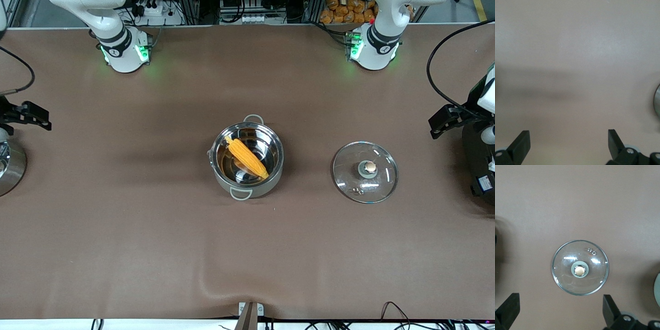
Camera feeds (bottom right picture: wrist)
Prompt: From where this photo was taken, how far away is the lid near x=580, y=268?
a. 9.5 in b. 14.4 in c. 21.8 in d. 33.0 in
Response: c

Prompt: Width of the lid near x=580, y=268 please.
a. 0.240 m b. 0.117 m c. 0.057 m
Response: a

